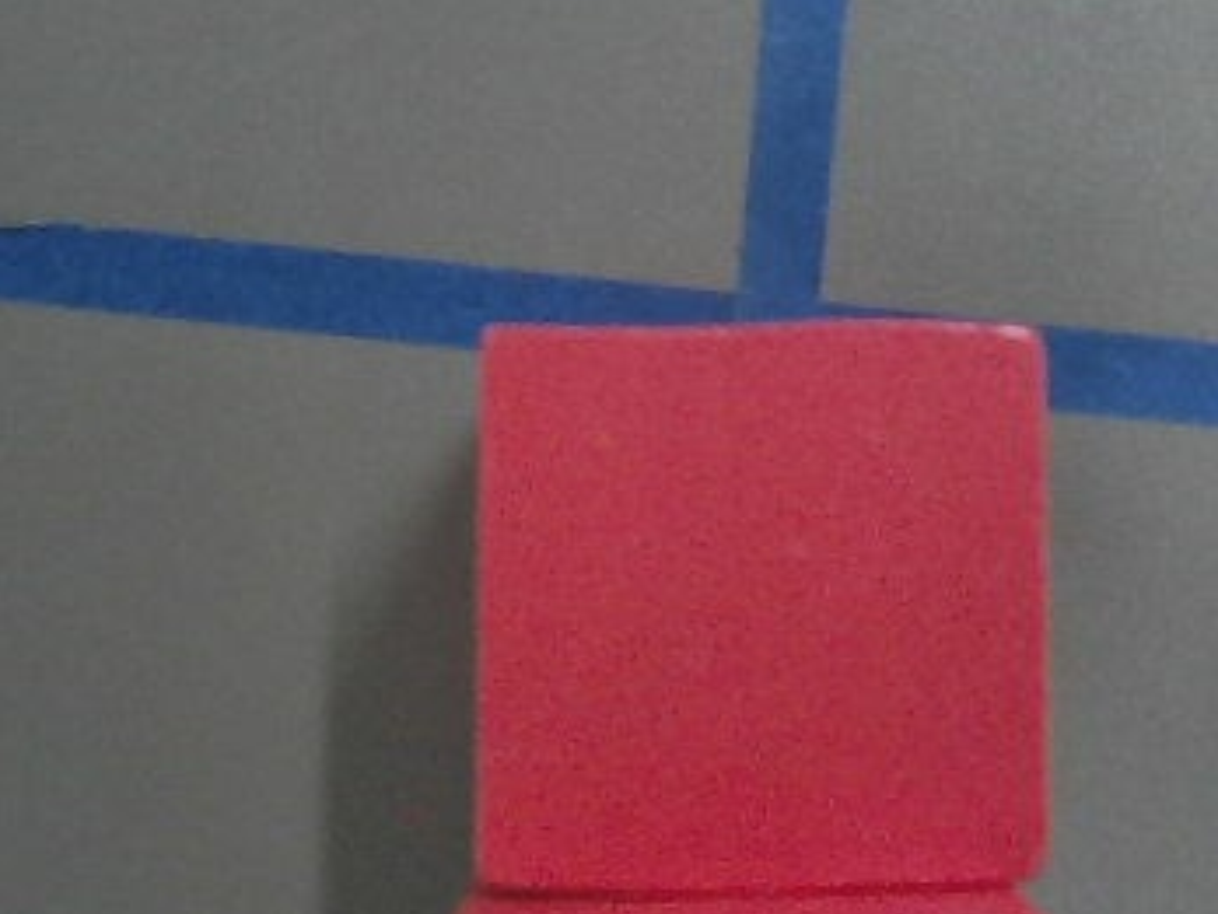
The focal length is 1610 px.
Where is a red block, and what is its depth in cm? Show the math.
Location: (764, 537)
Endpoints: (762, 327), (762, 891)
Size in pixels = 891 − 327 = 564 px
Physical size ≈ 4.9 cm
Depth = focal length × physical size / size in pixels = 1610 × 4.9 / 564 = 14.0 cm
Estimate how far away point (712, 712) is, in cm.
14.2
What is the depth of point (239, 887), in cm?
19.1
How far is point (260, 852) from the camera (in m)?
0.19
